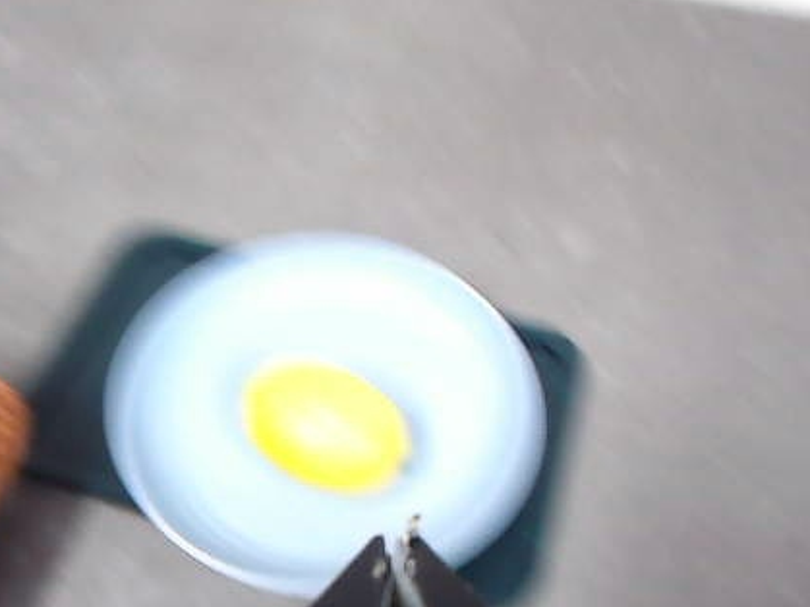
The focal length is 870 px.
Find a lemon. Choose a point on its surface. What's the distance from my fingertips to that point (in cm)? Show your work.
Where the fingertips would meet: pixel (403, 599), depth ≈ 12.3 cm
Lemon: pixel (327, 426), depth ≈ 37.3 cm
Forward = object depth − fingertip depth = 37.3 − 12.3 = 25.0 cm
Right of the fingertips ≈ -3.0 cm
Down from the fingertips ≈ -1.4 cm
Straight-line distance = √(forward² + right² + down²) = √(25.0² + (-3.0)² + (-1.4)²) = 25.2 cm
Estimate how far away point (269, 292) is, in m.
0.46
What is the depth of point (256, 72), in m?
0.60
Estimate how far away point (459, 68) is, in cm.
61.3
